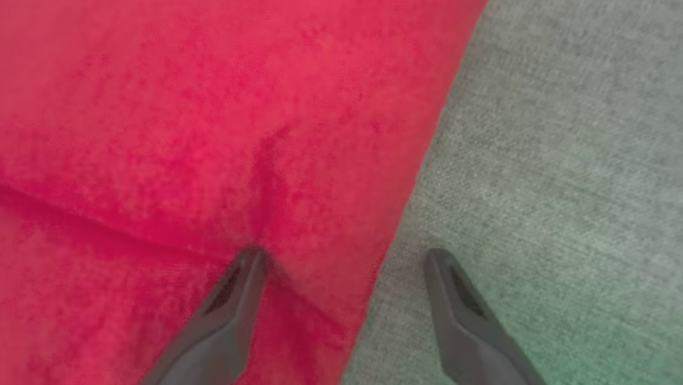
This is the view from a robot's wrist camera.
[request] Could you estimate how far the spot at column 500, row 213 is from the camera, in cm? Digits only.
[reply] 9.2
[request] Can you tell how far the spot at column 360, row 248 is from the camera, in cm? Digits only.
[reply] 9.4
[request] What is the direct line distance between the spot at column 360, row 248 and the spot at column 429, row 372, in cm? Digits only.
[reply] 3.1
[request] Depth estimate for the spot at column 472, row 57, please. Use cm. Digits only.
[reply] 9.6
